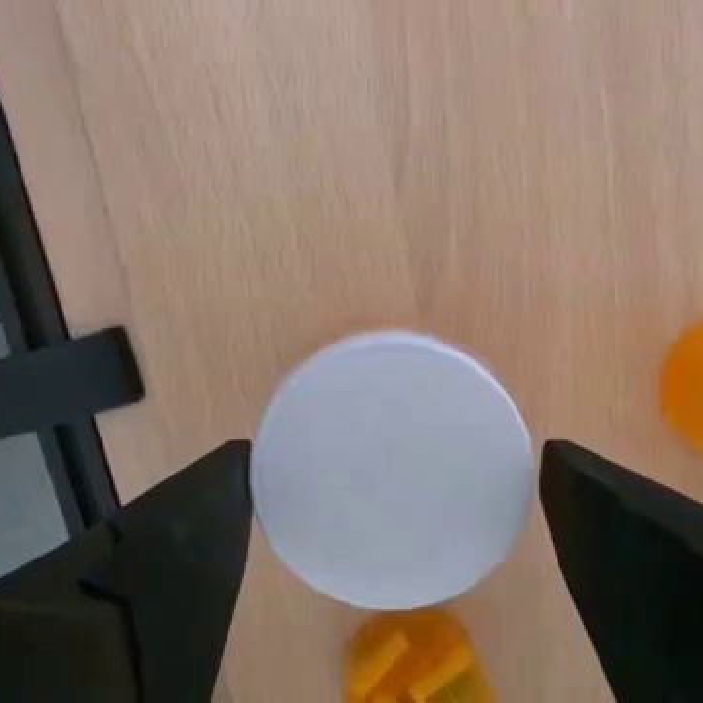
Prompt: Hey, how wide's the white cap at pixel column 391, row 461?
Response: 0.042 meters

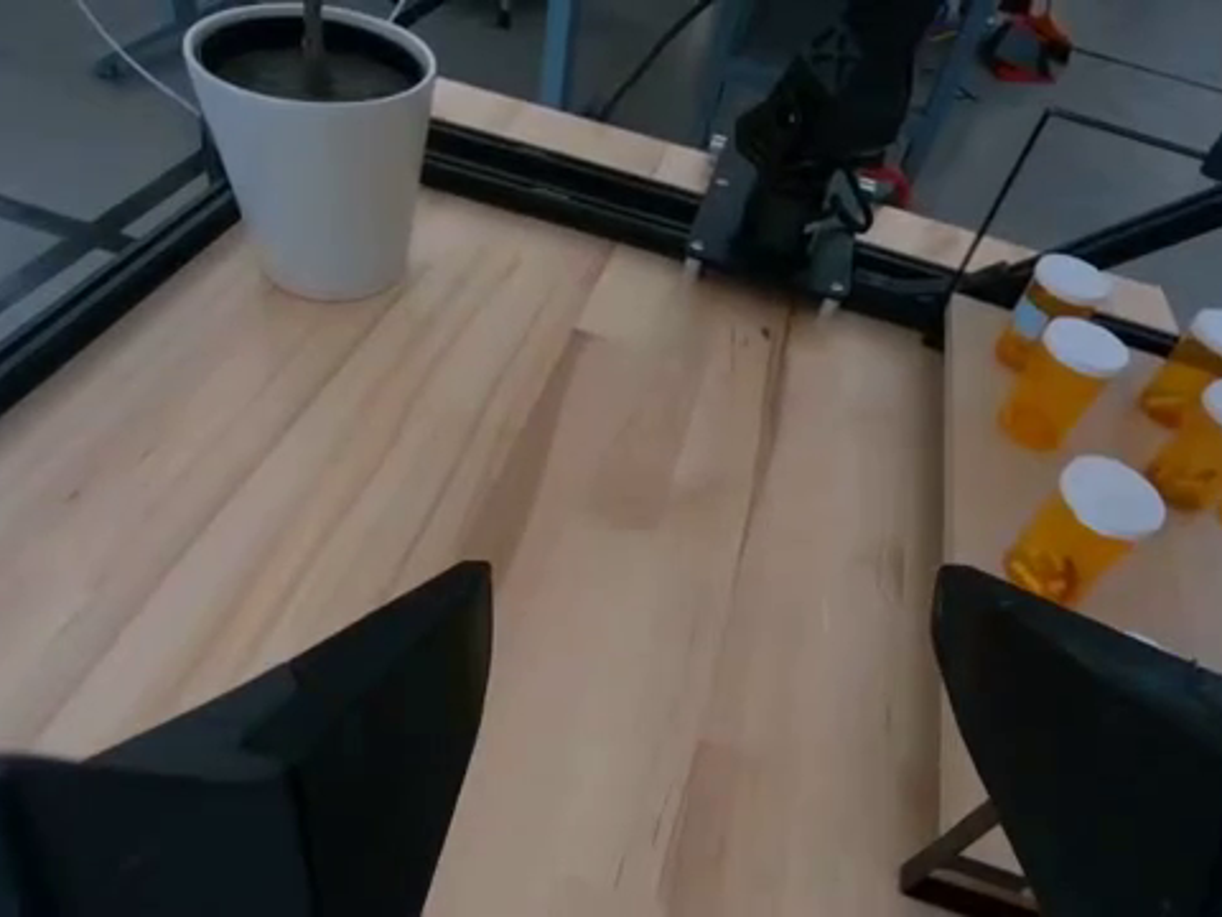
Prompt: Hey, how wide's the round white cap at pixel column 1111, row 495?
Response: 0.045 meters

